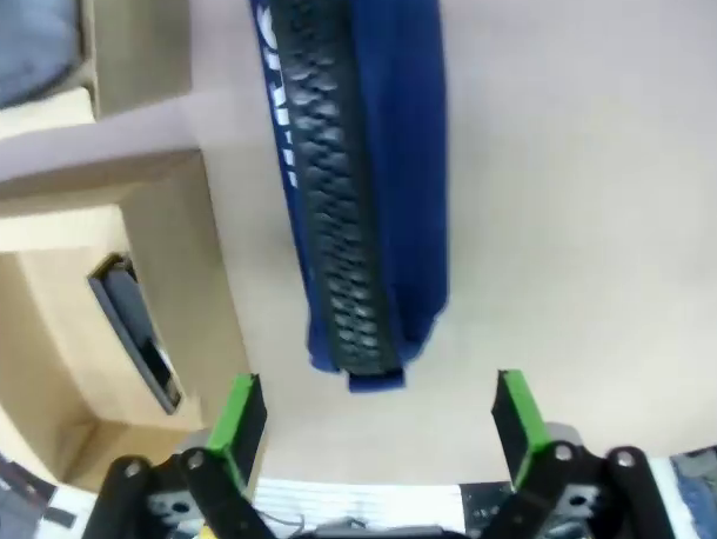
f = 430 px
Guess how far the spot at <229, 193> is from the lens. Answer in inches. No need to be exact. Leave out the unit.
9
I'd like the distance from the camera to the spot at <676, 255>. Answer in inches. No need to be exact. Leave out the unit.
9
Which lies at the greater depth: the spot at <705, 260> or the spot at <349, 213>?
spot at <705, 260>
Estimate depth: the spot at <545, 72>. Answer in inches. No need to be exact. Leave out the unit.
7
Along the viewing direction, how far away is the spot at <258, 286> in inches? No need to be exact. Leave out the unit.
10
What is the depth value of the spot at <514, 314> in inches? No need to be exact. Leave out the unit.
10
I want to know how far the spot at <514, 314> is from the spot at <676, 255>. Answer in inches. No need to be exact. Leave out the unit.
5
